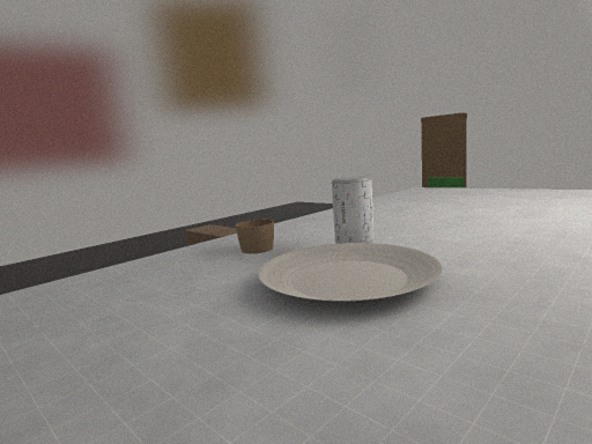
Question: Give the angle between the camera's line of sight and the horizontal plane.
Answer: 11 deg

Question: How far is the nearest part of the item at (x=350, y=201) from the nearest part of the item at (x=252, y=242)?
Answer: 111 millimeters

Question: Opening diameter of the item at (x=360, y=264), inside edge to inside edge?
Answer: 232 millimeters

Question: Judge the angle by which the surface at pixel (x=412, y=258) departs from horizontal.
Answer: 24 deg

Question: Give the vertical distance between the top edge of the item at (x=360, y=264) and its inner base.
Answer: 18 millimeters

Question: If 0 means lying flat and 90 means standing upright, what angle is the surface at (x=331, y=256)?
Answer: 22 deg

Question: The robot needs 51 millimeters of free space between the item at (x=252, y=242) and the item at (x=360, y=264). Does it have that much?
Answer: Yep

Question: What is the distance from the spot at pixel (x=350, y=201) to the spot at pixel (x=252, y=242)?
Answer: 187 millimeters

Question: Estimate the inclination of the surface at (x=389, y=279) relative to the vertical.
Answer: 90 deg

